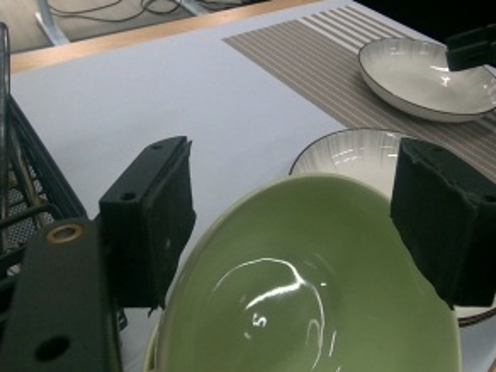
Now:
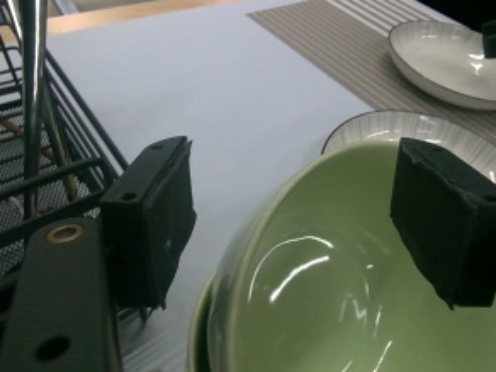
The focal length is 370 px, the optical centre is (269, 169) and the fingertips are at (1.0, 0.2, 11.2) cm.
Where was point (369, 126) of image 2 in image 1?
[337, 145]
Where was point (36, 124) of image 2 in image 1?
[3, 166]
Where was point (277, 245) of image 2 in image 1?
[235, 270]
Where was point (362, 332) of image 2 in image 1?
[318, 349]
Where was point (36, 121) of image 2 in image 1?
[3, 163]
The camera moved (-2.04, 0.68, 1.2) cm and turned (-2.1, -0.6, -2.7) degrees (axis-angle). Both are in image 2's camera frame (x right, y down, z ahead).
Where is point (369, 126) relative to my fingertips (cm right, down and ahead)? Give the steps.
In image 1: (337, 145)
Lens distortion: small
With the camera's turn undone = (337, 145) rotated by (2.1, 0.6, 2.7) degrees = (343, 135)
Parallax in x = 343 - 369 = -26 px
Pixels from centre = 343 - 269 = 74 px
Depth = (focal length * move right - pixels from centre * move ahead) / parallax = (370 * (-2.04) - 74 * 1.2) / (-26) = (-754.8 - 88.8) / (-26) = -843.6 / (-26) = 32.4 cm
Right of the camera = (x - centre x) * depth / focal length = (369 - 269) * 32.4 / 370 = 8.8 cm
Down from the camera = (y - centre y) * depth / focal length = (126 - 169) * 32.4 / 370 = -3.8 cm
Offset = (right, down, depth) - fingertips = (8.8, -3.8, 32.4) - (1.0, 0.2, 11.2) = (7.8, -4.0, 21.2) cm
Is that point where the fingertips would close? no
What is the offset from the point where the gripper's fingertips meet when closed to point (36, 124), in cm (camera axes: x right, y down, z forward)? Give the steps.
In image 1: (3, 166)
Lens distortion: small
With the camera's turn undone = (3, 166) rotated by (2.1, 0.6, 2.7) degrees = (9, 140)
Parallax in x = 9 - 36 = -27 px
Pixels from centre = 9 - 269 = -260 px
Depth = (focal length * move right - pixels from centre * move ahead) / parallax = (370 * (-2.04) - (-260) * 1.2) / (-27) = (-754.8 - (-312)) / (-27) = -442.8 / (-27) = 16.4 cm
Right of the camera = (x - centre x) * depth / focal length = (36 - 269) * 16.4 / 370 = -10.3 cm
Down from the camera = (y - centre y) * depth / focal length = (124 - 169) * 16.4 / 370 = -2.0 cm
Offset = (right, down, depth) - fingertips = (-10.3, -2.0, 16.4) - (1.0, 0.2, 11.2) = (-11.3, -2.2, 5.2) cm
Is that point where the fingertips would close? no
